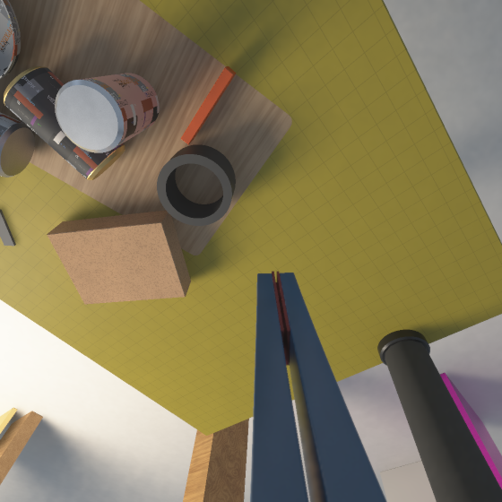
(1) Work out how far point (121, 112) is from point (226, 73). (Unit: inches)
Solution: approx. 5.0in
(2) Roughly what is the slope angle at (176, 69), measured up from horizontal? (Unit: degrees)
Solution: approx. 0°
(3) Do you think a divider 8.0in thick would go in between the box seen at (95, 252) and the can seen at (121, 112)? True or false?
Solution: false
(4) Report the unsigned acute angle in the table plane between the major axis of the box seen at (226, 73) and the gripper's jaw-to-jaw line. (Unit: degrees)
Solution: approx. 51°
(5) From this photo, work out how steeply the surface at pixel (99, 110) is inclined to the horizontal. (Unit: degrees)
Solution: approx. 0°
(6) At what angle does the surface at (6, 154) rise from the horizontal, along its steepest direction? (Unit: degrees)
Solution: approx. 90°
